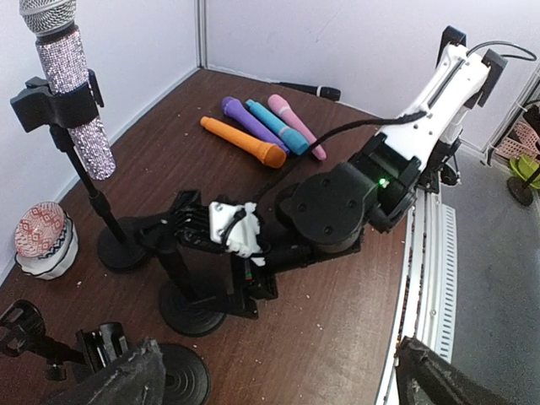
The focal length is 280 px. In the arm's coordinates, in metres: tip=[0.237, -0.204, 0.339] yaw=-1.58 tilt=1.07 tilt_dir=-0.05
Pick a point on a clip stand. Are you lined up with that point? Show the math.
Clip stand: at (119, 244)
Where the gripper would land if lowered vertically: (262, 385)
Gap right in the image ~ -0.258 m
Gap up in the image ~ 0.206 m
Image right, in the arm's axes = (cos(yaw), sin(yaw)) = (cos(-1.58), sin(-1.58)) = (-0.009, -1.000)
Image up, in the arm's axes = (-sin(yaw), cos(yaw)) = (1.000, -0.009)
Move = gap right * image right + gap up * image up = -0.258 * (-0.009, -1.000) + 0.206 * (1.000, -0.009) = (0.208, 0.256) m
Target = tip + move = (0.237, -0.204) + (0.208, 0.256) = (0.445, 0.052) m
Length of the move = sqrt(0.208**2 + 0.256**2) = 0.330 m
Lined up (within 0.02 m)? 0.330 >= 0.02, so no
